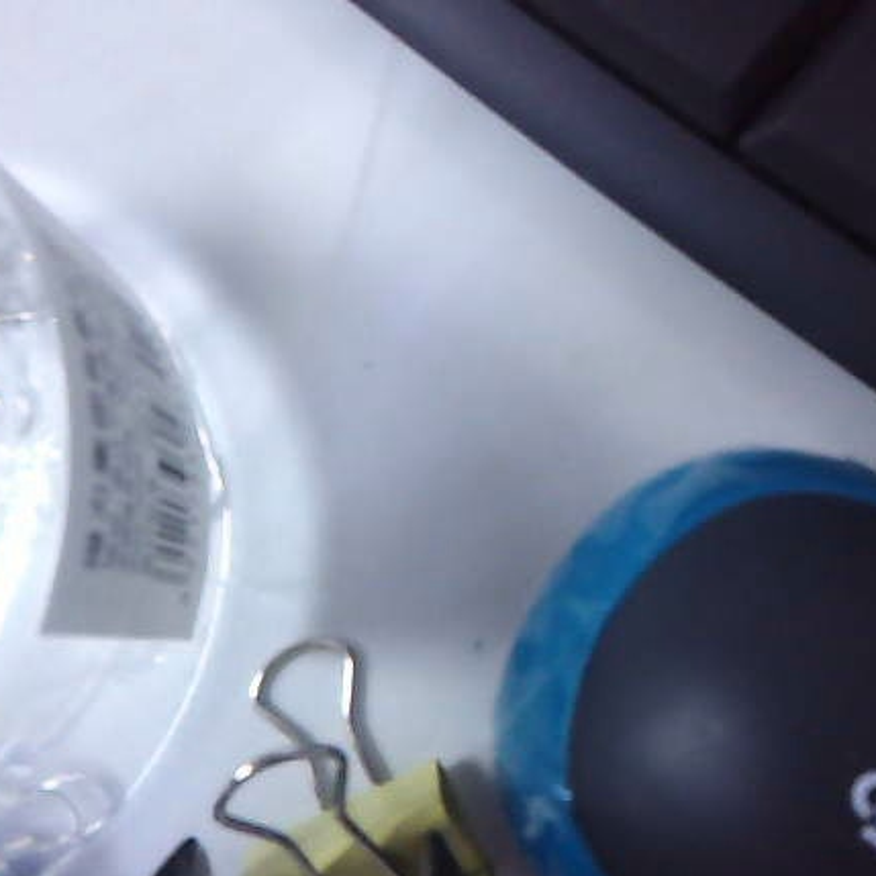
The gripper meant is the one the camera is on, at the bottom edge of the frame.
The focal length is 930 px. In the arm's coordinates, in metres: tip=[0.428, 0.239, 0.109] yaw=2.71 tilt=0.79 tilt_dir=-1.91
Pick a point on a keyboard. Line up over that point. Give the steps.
Keyboard: at (805, 123)
Going straight down, the gripper lands at: (341, 832)
Gap right in the image ≈ 0.051 m
Gap up in the image ≈ 0.078 m
Image right, in the arm's axes = (cos(yaw), sin(yaw)) = (cos(2.71), sin(2.71)) = (-0.908, 0.418)
Image up, in the arm's axes = (-sin(yaw), cos(yaw)) = (-0.418, -0.908)
Move = gap right · image right + gap up · image up = 0.051 · (-0.908, 0.418) + 0.078 · (-0.418, -0.908) = (-0.079, -0.050) m
Goal = tip + move = (0.428, 0.239) + (-0.079, -0.050) = (0.349, 0.189) m
Length of the move = √((-0.079)² + (-0.050)²) = 0.093 m
Lined up before moving (within 0.02 m)? 0.093 ≥ 0.02, so no
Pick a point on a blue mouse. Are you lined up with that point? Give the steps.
Blue mouse: at (785, 715)
Going straight down, the gripper lands at: (341, 832)
Gap right in the image ≈ 0.043 m
Gap up in the image ≈ 0.014 m
Image right, in the arm's axes = (cos(yaw), sin(yaw)) = (cos(2.71), sin(2.71)) = (-0.908, 0.418)
Image up, in the arm's axes = (-sin(yaw), cos(yaw)) = (-0.418, -0.908)
Move = gap right · image right + gap up · image up = 0.043 · (-0.908, 0.418) + 0.014 · (-0.418, -0.908) = (-0.045, 0.005) m
Goal = tip + move = (0.428, 0.239) + (-0.045, 0.005) = (0.383, 0.244) m
Length of the move = √((-0.045)² + 0.005²) = 0.045 m
Lined up (within 0.02 m)? 0.045 ≥ 0.02, so no
